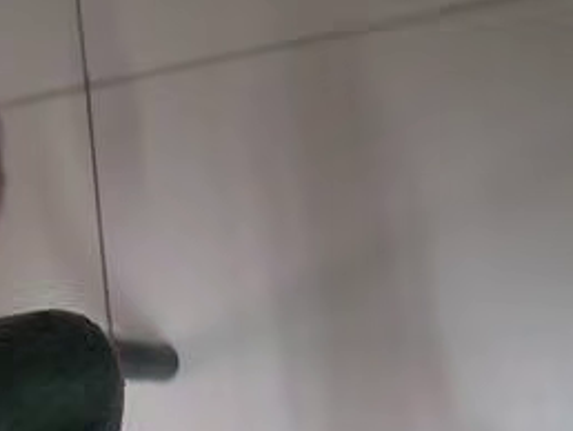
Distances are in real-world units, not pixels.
The straight-line distance between point (47, 289) and point (556, 396) is 43.4 cm.
The estimated distance from point (523, 343) to point (416, 381) is 8.8 cm.
Point (54, 383) lies at a distance from point (316, 321) of about 65.0 cm.
Relative to the camera, point (47, 289) sits at a depth of 78.7 cm.
Out of point (416, 381) and point (54, 383), closest to the camera is point (54, 383).
The distance from the camera to point (523, 343) is 69.0 cm.
